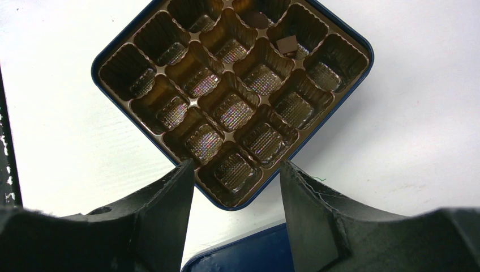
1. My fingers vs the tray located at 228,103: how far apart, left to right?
Left: 0.9 cm.
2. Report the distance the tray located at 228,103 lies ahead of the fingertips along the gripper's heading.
Around 10.4 cm.
